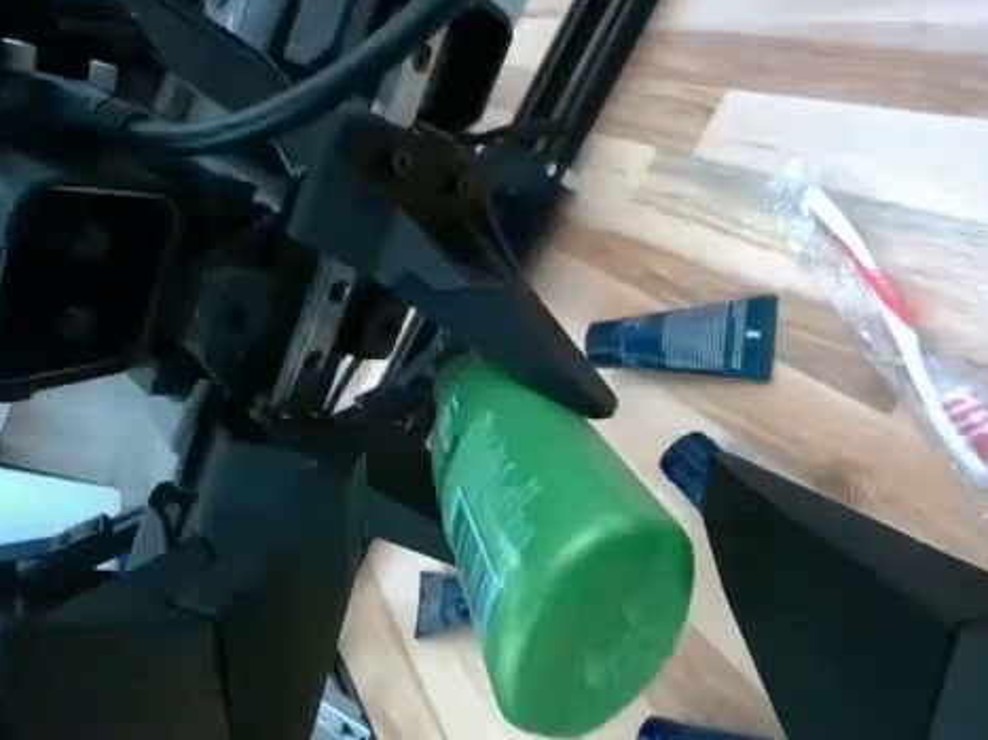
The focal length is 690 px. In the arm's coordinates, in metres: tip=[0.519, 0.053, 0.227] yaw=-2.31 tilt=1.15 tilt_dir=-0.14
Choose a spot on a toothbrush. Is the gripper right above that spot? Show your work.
Toothbrush: pixel (980, 436)
Spot straight below the gripper: (537, 480)
Error right in the image ≈ 0.007 m
Error up in the image ≈ 0.066 m
Image right, in the arm's axes = (cos(yaw), sin(yaw)) = (cos(-2.31), sin(-2.31)) = (-0.674, -0.739)
Image up, in the arm's axes = (-sin(yaw), cos(yaw)) = (0.739, -0.674)
Move = error right · image right + error up · image up = 0.007 · (-0.674, -0.739) + 0.066 · (0.739, -0.674) = (0.044, -0.050) m
Target = tip + move = (0.519, 0.053) + (0.044, -0.050) = (0.563, 0.003) m
Length of the move = √(0.044² + (-0.050)²) = 0.067 m
Lined up (within 0.02 m)? 0.067 ≥ 0.02, so no
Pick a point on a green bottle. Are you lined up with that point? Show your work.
Green bottle: pixel (576, 561)
Spot straight below the gripper: (537, 480)
Error right in the image ≈ 0.011 m
Error up in the image ≈ -0.015 m
Image right, in the arm's axes = (cos(yaw), sin(yaw)) = (cos(-2.31), sin(-2.31)) = (-0.674, -0.739)
Image up, in the arm's axes = (-sin(yaw), cos(yaw)) = (0.739, -0.674)
Move = error right · image right + error up · image up = 0.011 · (-0.674, -0.739) + (-0.015) · (0.739, -0.674) = (-0.018, 0.002) m
Target = tip + move = (0.519, 0.053) + (-0.018, 0.002) = (0.501, 0.055) m
Length of the move = √((-0.018)² + 0.002²) = 0.018 m
Lined up (within 0.02 m)? 0.018 < 0.02, so yes
